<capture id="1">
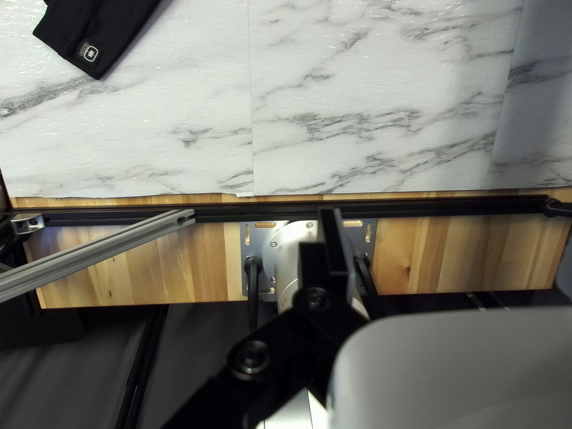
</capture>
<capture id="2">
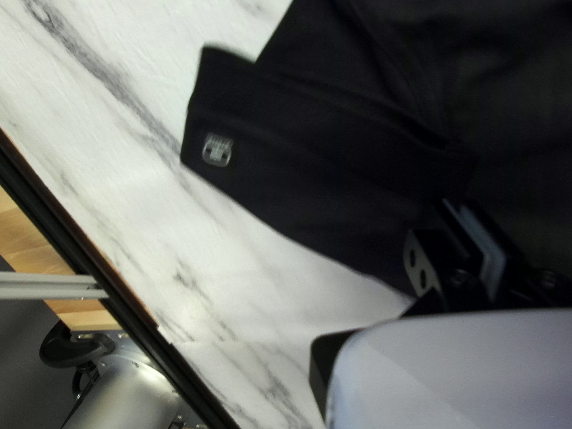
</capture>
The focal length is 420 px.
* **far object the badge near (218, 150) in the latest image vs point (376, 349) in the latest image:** badge near (218, 150) in the latest image
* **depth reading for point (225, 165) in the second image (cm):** 24.9
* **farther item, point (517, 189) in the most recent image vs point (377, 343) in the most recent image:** point (517, 189) in the most recent image
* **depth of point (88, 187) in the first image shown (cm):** 51.9
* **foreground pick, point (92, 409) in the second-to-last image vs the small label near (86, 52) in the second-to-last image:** small label near (86, 52) in the second-to-last image
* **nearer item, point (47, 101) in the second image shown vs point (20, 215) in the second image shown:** point (47, 101) in the second image shown
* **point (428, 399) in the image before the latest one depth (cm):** 6.6
